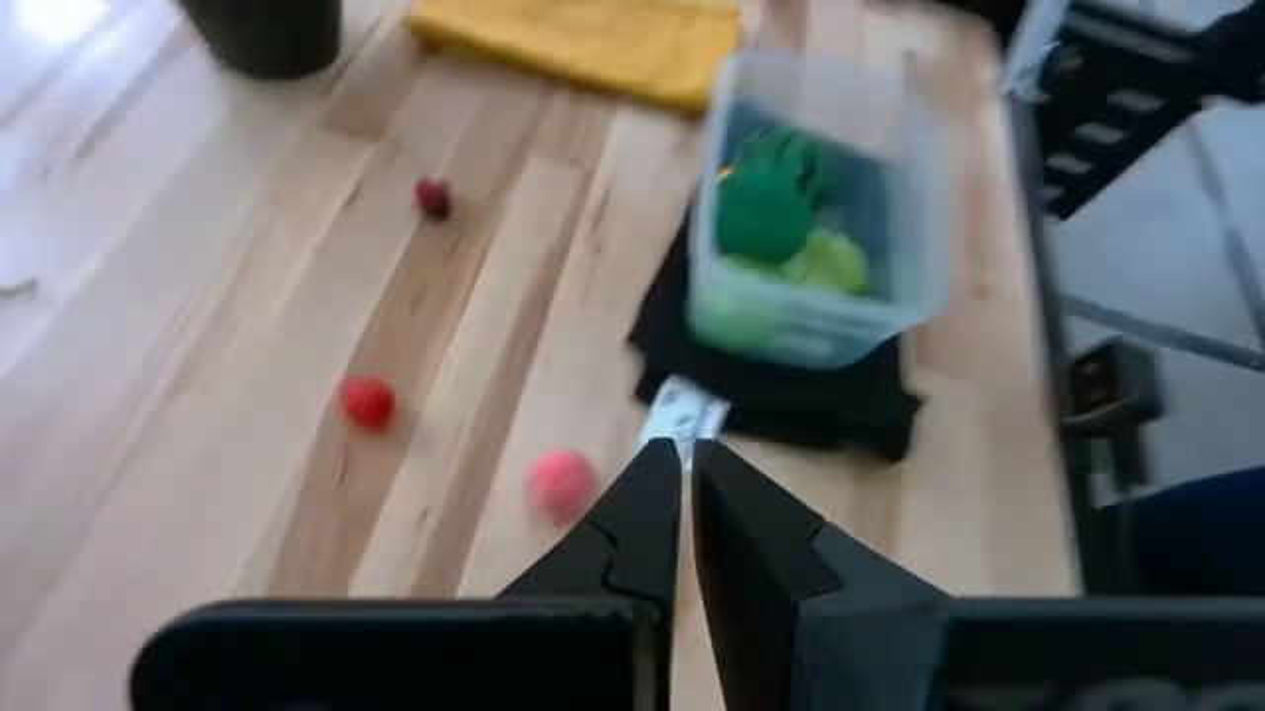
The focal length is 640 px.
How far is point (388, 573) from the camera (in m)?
0.282
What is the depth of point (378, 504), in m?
0.295
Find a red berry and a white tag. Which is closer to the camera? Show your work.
Red berry: at (366, 395), depth ≈ 29.7 cm
White tag: at (686, 411), depth ≈ 34.3 cm
Comparison: 29.7 < 34.3
Answer: red berry
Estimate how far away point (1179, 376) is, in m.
1.597
